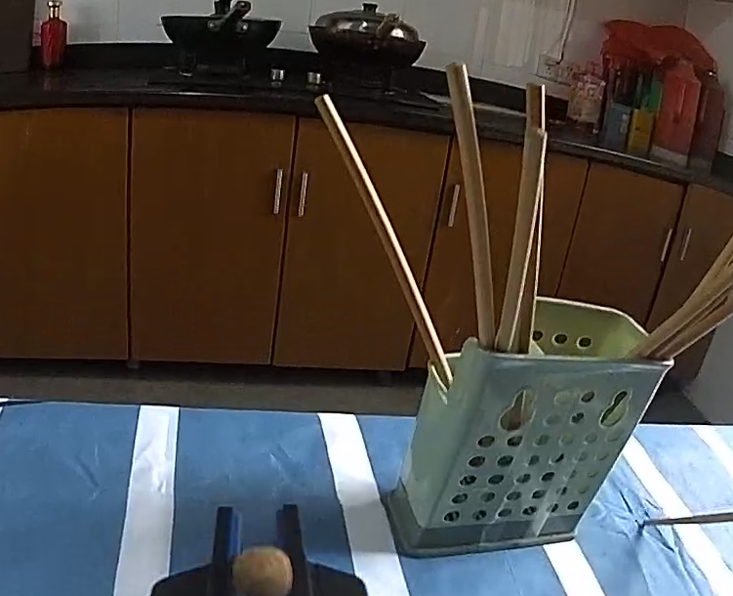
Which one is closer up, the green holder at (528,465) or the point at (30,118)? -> the green holder at (528,465)
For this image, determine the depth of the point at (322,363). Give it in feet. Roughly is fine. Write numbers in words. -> five feet
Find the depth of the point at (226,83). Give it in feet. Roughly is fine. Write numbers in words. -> four feet
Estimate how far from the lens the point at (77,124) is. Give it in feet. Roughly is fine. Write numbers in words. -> four feet
